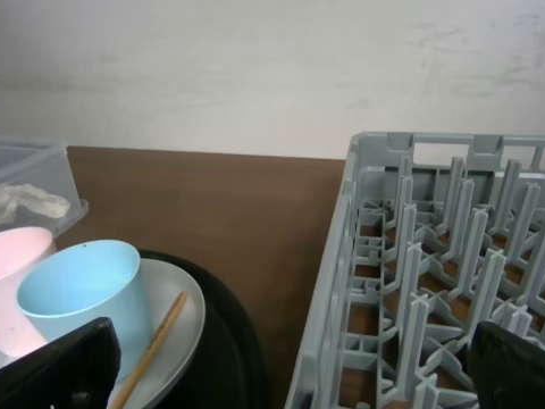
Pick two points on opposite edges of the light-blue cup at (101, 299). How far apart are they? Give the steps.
Actual size ≈ 9.3 cm
Edge pixels: (39, 263), (151, 328)
Size in the image = √((151 − 39)² + (328 − 263)²) = 129 px
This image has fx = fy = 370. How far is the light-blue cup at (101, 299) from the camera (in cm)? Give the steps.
Distance = focal length × actual size ÷ size in the image = 370 × 9.3 ÷ 129 = 26.7 cm
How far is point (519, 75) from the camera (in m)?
0.50
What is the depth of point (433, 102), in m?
0.55
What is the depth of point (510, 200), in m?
0.40
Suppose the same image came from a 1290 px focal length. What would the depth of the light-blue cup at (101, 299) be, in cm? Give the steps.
Distance = focal length × actual size ÷ size in the image = 1290 × 9.3 ÷ 129 = 93.0 cm
